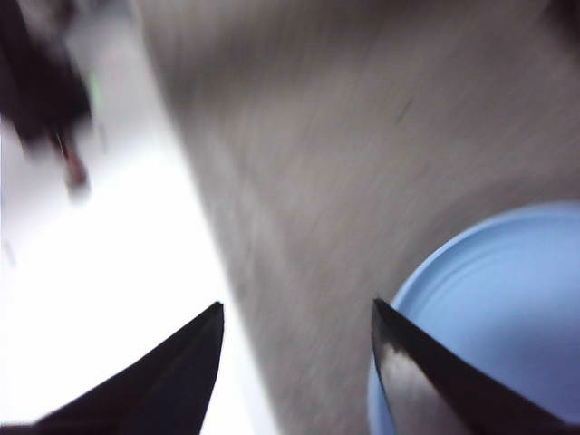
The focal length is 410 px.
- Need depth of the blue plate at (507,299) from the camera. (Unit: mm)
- 225 mm
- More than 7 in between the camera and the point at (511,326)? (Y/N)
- Y
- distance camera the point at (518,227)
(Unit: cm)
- 22.3 cm
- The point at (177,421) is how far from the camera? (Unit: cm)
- 8.7 cm
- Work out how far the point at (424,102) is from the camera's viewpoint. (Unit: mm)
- 271 mm
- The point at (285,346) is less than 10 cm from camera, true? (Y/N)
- N
